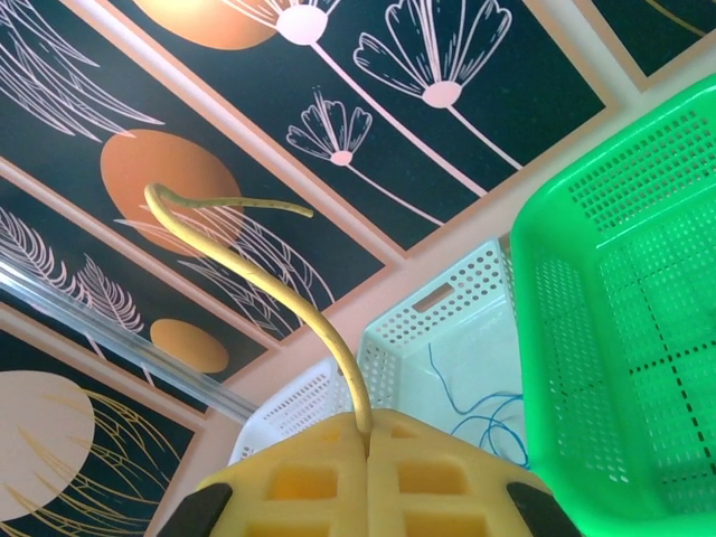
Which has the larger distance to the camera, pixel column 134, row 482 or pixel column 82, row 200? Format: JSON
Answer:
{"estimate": "pixel column 134, row 482"}
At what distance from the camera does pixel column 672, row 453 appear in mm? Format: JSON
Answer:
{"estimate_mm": 328}
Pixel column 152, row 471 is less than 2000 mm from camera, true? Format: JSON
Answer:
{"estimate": true}
